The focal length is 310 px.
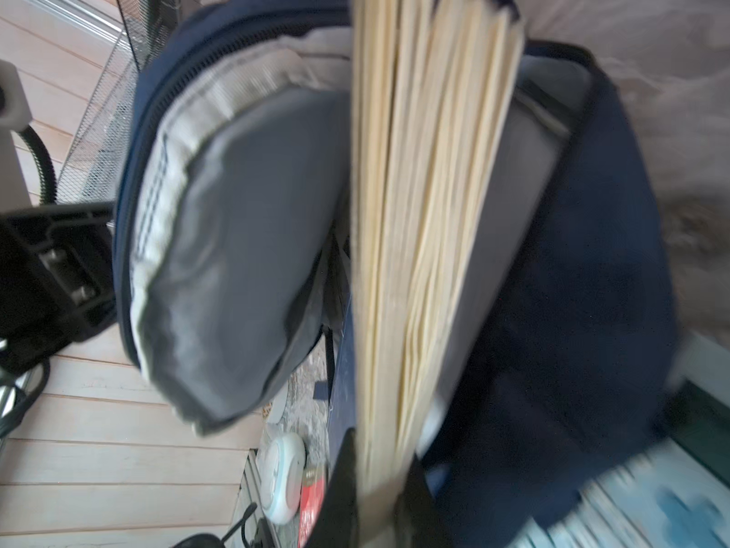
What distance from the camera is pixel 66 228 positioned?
15.7 centimetres

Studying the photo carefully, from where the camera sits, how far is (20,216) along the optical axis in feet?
0.47

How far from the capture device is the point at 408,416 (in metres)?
0.07

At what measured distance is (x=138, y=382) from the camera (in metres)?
0.64

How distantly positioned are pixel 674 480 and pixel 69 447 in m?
0.85

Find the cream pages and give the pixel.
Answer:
(429,190)

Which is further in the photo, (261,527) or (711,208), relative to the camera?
(261,527)

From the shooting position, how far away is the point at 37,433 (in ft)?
1.86

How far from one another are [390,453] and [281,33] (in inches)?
4.25

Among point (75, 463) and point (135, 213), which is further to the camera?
point (75, 463)

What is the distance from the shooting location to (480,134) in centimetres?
6.0

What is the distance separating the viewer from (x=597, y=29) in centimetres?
21.4

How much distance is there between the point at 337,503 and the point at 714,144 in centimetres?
21.9

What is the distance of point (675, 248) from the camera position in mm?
147

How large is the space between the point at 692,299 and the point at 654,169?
70 millimetres

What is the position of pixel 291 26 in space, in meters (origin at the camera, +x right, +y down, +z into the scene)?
(-0.021, -0.067, 0.088)

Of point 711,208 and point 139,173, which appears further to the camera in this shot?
point 711,208

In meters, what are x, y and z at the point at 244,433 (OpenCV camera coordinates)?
(-0.279, 0.346, 0.725)
